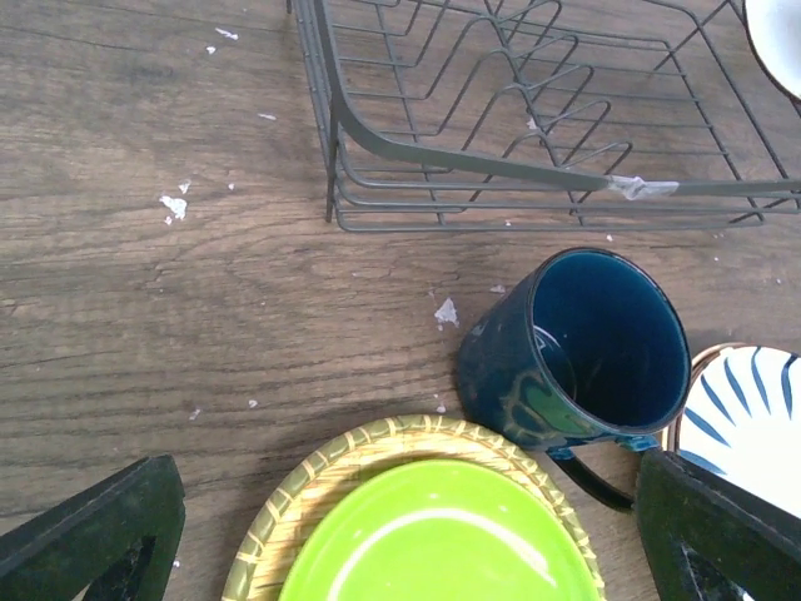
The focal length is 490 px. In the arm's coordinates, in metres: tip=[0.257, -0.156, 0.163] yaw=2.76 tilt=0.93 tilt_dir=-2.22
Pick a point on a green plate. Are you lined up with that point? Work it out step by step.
Green plate: at (441, 529)
Spot straight below the gripper: (304, 515)
Gap right in the image ≈ 0.063 m
Gap up in the image ≈ -0.006 m
Image right, in the arm's axes = (cos(yaw), sin(yaw)) = (cos(2.76), sin(2.76)) = (-0.928, 0.372)
Image up, in the arm's axes = (-sin(yaw), cos(yaw)) = (-0.372, -0.928)
Move = gap right · image right + gap up · image up = 0.063 · (-0.928, 0.372) + (-0.006) · (-0.372, -0.928) = (-0.056, 0.029) m
Goal = tip + move = (0.257, -0.156) + (-0.056, 0.029) = (0.201, -0.127) m
Length of the move = √((-0.056)² + 0.029²) = 0.063 m
Lined up (within 0.02 m)? 0.063 ≥ 0.02, so no
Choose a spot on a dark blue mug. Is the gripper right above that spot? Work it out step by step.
Dark blue mug: at (577, 362)
Spot straight below the gripper: (304, 515)
Gap right in the image ≈ 0.156 m
Gap up in the image ≈ 0.085 m
Image right, in the arm's axes = (cos(yaw), sin(yaw)) = (cos(2.76), sin(2.76)) = (-0.928, 0.372)
Image up, in the arm's axes = (-sin(yaw), cos(yaw)) = (-0.372, -0.928)
Move = gap right · image right + gap up · image up = 0.156 · (-0.928, 0.372) + 0.085 · (-0.372, -0.928) = (-0.176, -0.021) m
Goal = tip + move = (0.257, -0.156) + (-0.176, -0.021) = (0.081, -0.177) m
Length of the move = √((-0.176)² + (-0.021)²) = 0.177 m
Lined up (within 0.02 m)? 0.177 ≥ 0.02, so no
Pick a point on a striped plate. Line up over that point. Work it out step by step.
Striped plate: at (739, 426)
Spot straight below the gripper: (304, 515)
Gap right in the image ≈ 0.268 m
Gap up in the image ≈ 0.052 m
Image right, in the arm's axes = (cos(yaw), sin(yaw)) = (cos(2.76), sin(2.76)) = (-0.928, 0.372)
Image up, in the arm's axes = (-sin(yaw), cos(yaw)) = (-0.372, -0.928)
Move = gap right · image right + gap up · image up = 0.268 · (-0.928, 0.372) + 0.052 · (-0.372, -0.928) = (-0.268, 0.051) m
Goal = tip + move = (0.257, -0.156) + (-0.268, 0.051) = (-0.011, -0.105) m
Length of the move = √((-0.268)² + 0.051²) = 0.273 m
Already lined up (within 0.02 m)? 0.273 ≥ 0.02, so no
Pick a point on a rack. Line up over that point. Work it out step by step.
Rack: at (498, 115)
Spot straight below the gripper: (304, 515)
Gap right in the image ≈ 0.128 m
Gap up in the image ≈ 0.288 m
Image right, in the arm's axes = (cos(yaw), sin(yaw)) = (cos(2.76), sin(2.76)) = (-0.928, 0.372)
Image up, in the arm's axes = (-sin(yaw), cos(yaw)) = (-0.372, -0.928)
Move = gap right · image right + gap up · image up = 0.128 · (-0.928, 0.372) + 0.288 · (-0.372, -0.928) = (-0.226, -0.220) m
Goal = tip + move = (0.257, -0.156) + (-0.226, -0.220) = (0.031, -0.376) m
Length of the move = √((-0.226)² + (-0.220)²) = 0.315 m
Already lined up (within 0.02 m)? 0.315 ≥ 0.02, so no
